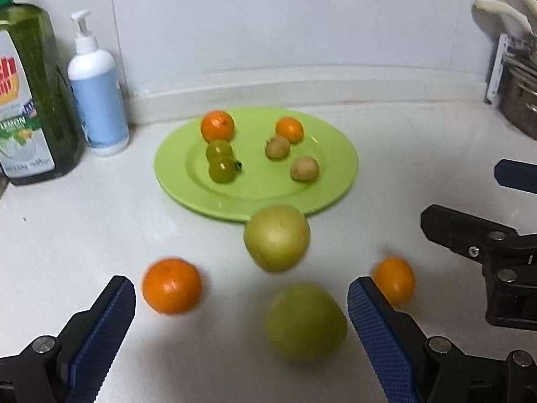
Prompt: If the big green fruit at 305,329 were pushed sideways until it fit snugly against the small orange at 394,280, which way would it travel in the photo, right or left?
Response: right

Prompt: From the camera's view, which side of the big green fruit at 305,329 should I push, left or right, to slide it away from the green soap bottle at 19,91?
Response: left

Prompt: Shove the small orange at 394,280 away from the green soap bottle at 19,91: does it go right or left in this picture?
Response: right

